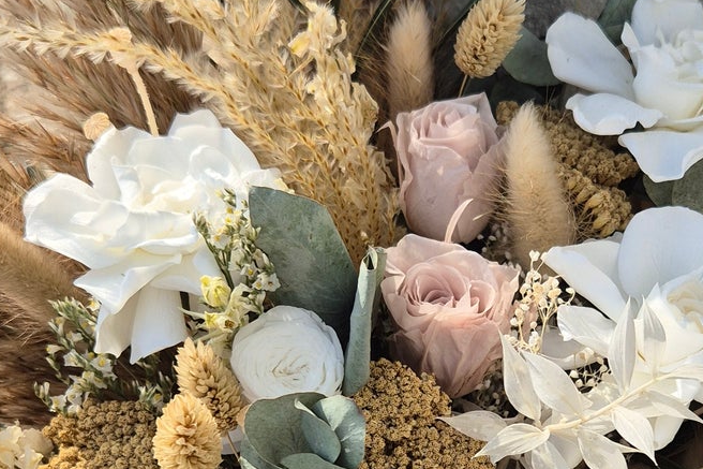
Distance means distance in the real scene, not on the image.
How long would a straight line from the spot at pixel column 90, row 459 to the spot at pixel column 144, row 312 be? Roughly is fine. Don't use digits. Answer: two inches
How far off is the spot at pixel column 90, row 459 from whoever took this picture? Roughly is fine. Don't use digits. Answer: twenty inches
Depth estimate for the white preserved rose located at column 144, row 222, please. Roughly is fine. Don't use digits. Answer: nineteen inches
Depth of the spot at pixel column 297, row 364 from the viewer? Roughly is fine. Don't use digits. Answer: nineteen inches
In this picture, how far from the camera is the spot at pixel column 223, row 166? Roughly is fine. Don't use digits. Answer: twenty inches
